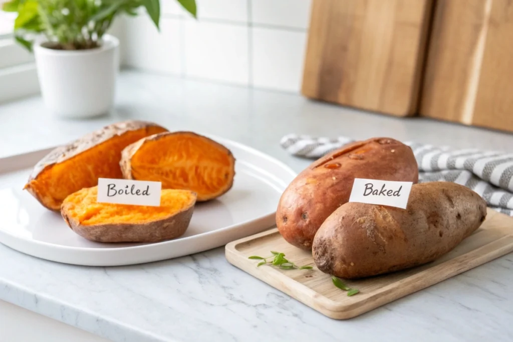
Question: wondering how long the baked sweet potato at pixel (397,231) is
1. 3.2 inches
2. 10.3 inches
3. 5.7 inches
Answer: 3. 5.7 inches

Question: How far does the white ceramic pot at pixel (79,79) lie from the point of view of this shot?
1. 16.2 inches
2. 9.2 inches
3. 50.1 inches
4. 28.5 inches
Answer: 3. 50.1 inches

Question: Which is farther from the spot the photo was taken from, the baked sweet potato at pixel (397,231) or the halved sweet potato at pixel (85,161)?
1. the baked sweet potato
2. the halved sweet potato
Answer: 2. the halved sweet potato

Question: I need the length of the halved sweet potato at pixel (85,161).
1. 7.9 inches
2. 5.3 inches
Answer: 2. 5.3 inches

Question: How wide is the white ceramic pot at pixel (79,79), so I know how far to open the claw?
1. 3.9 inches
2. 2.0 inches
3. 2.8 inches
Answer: 1. 3.9 inches

